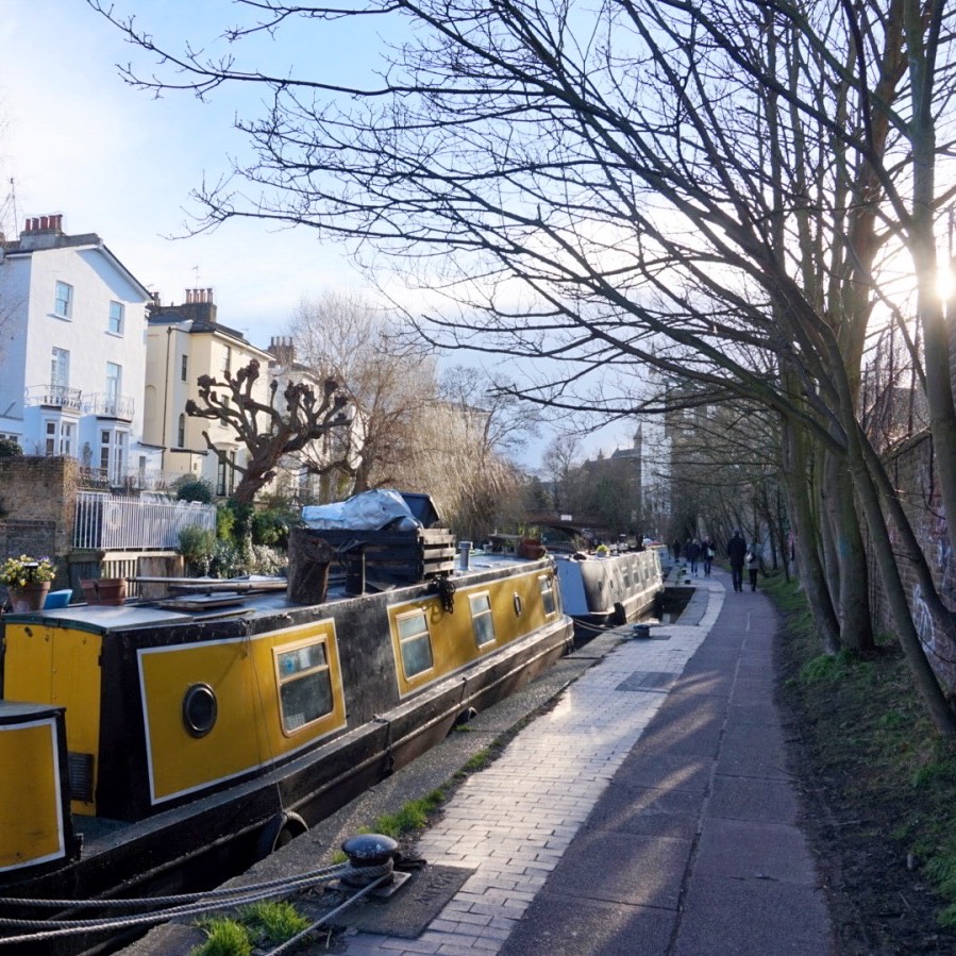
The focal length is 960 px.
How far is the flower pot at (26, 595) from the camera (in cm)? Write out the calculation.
Endpoints: (7, 593), (50, 586)
Actual span ≈ 32.6 cm
Span in pixels = √((50 - 7)² + (593 - 586)²) = 44 px
Depth = focal length × actual span / span in pixels = 960 × 32.6 / 44 = 711.3 cm
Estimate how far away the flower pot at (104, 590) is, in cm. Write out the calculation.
Endpoints: (82, 590), (127, 588)
Actual span ≈ 31.8 cm
Span in pixels = √((127 - 82)² + (590 - 588)²) = 45 px
Depth = focal length × actual span / span in pixels = 960 × 31.8 / 45 = 678.4 cm
